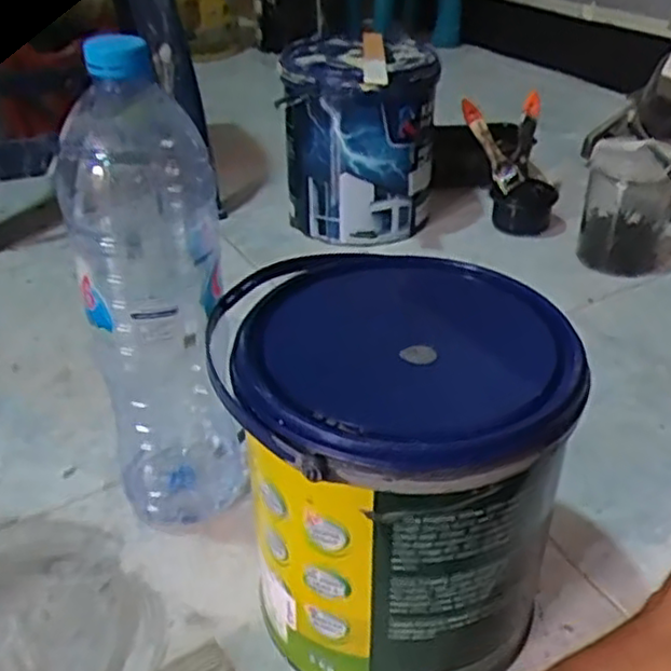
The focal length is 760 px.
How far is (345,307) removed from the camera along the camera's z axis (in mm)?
424

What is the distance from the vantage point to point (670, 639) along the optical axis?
0.925 feet

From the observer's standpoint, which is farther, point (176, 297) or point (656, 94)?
point (656, 94)

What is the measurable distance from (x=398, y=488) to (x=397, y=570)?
5.9cm

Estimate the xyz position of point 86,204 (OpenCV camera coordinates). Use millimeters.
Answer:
(-131, -69, 403)

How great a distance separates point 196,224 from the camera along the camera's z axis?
47.4 centimetres

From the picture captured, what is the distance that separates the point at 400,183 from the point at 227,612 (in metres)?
0.543

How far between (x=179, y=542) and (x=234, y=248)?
404mm

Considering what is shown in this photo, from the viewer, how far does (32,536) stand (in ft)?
1.759

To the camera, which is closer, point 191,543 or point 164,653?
point 164,653

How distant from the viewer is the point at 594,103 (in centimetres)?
146.4

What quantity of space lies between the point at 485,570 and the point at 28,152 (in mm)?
679

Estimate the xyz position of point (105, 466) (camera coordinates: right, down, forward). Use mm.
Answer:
(-178, 101, 591)

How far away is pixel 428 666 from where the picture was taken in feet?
1.354

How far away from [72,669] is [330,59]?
63.6 cm

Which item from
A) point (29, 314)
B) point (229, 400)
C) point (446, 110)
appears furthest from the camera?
point (446, 110)

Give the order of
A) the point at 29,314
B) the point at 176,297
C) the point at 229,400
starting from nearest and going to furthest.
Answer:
the point at 229,400 < the point at 176,297 < the point at 29,314

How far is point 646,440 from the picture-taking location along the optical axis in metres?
0.608

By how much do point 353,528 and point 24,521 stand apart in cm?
29.9

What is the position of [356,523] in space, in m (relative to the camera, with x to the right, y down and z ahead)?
(0.010, 0.087, 0.354)

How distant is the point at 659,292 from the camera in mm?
803

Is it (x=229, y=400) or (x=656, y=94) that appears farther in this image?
(x=656, y=94)

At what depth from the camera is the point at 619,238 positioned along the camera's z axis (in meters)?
0.825
